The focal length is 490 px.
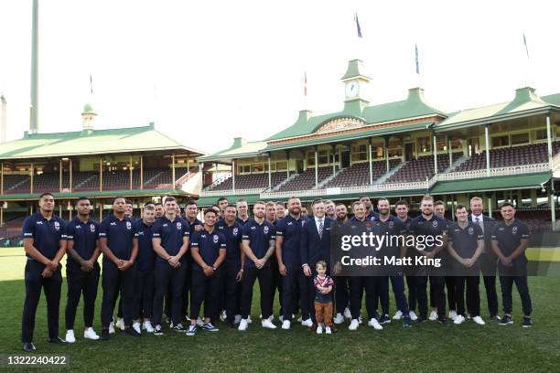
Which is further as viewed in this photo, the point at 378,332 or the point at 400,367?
the point at 378,332

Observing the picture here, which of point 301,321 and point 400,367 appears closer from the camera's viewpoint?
point 400,367

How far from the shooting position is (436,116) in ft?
99.9

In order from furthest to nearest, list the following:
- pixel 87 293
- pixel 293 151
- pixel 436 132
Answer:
pixel 293 151, pixel 436 132, pixel 87 293

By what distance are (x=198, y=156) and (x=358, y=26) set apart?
60.4 ft

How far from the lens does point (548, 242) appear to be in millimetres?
7848

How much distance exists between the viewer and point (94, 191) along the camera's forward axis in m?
43.8

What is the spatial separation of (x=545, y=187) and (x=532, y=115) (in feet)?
12.5

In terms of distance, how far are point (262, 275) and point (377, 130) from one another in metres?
25.4

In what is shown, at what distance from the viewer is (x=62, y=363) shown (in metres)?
6.07

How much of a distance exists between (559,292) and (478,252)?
460cm

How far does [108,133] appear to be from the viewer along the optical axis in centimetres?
5028

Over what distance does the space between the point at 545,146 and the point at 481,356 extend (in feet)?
80.2

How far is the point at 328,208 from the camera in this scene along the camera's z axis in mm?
8734

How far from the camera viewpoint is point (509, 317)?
795cm

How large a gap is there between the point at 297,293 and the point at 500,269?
3530mm

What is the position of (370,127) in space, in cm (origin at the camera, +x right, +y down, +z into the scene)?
(604, -396, 3266)

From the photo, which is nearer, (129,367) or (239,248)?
(129,367)

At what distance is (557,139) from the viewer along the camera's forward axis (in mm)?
27578

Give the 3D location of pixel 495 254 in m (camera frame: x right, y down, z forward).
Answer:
(3.50, 1.11, 7.91)

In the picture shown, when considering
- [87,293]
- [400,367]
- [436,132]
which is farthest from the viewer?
[436,132]

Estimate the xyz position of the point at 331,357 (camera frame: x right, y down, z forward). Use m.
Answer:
(0.65, 2.17, 6.15)

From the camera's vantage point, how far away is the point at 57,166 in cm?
4856
